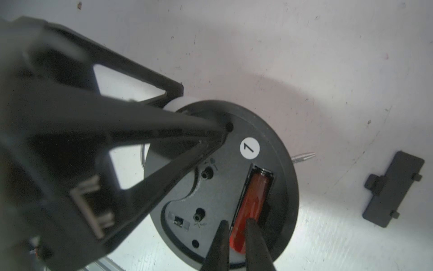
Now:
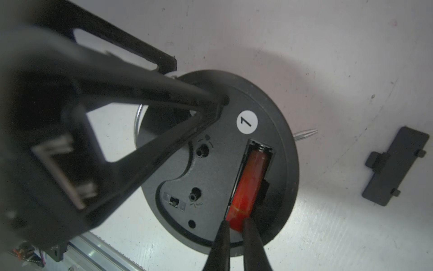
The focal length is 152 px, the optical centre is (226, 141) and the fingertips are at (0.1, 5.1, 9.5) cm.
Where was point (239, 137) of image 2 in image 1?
[242, 161]
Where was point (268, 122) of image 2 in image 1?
[269, 149]
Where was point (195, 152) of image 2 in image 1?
[200, 175]
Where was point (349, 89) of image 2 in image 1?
[346, 114]
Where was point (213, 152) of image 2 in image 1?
[217, 175]
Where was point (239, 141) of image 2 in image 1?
[242, 165]
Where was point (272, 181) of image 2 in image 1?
[274, 204]
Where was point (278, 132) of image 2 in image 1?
[278, 158]
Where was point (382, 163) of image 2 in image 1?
[381, 186]
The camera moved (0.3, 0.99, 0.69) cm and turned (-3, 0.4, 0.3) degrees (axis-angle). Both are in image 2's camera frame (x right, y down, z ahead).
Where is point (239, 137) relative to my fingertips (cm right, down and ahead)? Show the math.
Same point in image 1: (242, 161)
Lens distortion: small, but non-square pixels can throw off triangulation
Depth by eye ≈ 9.6 cm
Right of the camera = (x − centre x) × depth ÷ focal length = (239 − 226) × 9.6 ÷ 152 = 0.8 cm
Down from the camera = (y − centre y) × depth ÷ focal length = (137 − 141) × 9.6 ÷ 152 = -0.3 cm
Offset = (right, down, depth) − fingertips = (0.8, -0.3, 9.6) − (0.1, 5.1, 9.5) = (0.7, -5.4, 0.1) cm
Between the fingers? no
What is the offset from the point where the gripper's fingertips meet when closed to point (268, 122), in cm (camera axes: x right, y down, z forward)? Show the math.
Same point in image 1: (269, 149)
Lens distortion: small, but non-square pixels can throw off triangulation
Depth by eye ≈ 9.0 cm
Right of the camera = (x − centre x) × depth ÷ focal length = (268 − 226) × 9.0 ÷ 152 = 2.5 cm
Down from the camera = (y − centre y) × depth ÷ focal length = (122 − 141) × 9.0 ÷ 152 = -1.1 cm
Offset = (right, down, depth) − fingertips = (2.5, -1.1, 9.0) − (0.1, 5.1, 9.5) = (2.4, -6.2, -0.5) cm
Between the fingers? no
